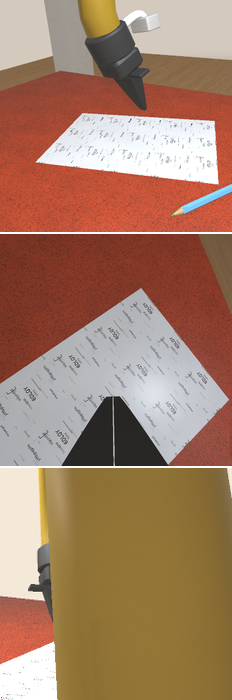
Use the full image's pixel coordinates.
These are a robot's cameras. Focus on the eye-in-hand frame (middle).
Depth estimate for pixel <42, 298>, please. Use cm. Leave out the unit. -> 19.0
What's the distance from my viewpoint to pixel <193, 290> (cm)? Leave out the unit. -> 22.6
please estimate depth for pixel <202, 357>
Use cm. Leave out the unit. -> 21.1
